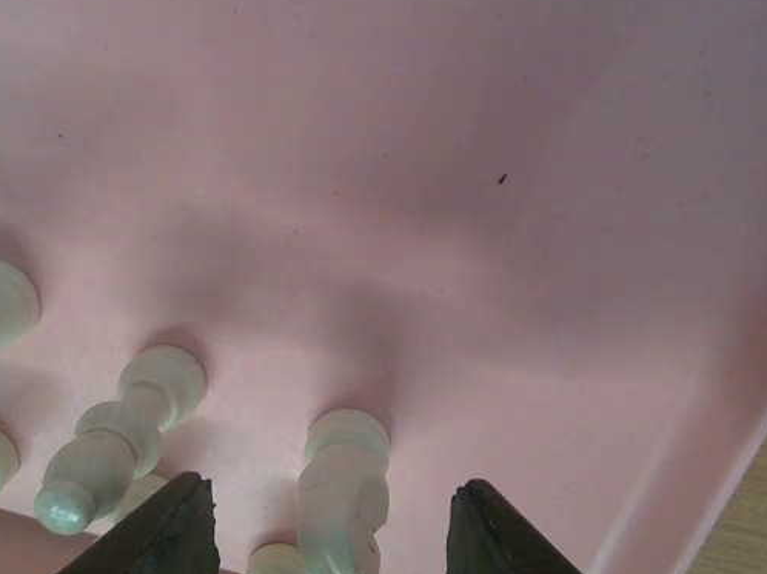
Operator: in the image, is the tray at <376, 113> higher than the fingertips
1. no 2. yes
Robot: 2.
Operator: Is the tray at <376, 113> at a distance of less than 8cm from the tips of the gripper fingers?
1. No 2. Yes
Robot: 2.
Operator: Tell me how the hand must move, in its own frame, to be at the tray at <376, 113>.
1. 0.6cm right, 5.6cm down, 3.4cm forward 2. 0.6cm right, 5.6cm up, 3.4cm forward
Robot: 2.
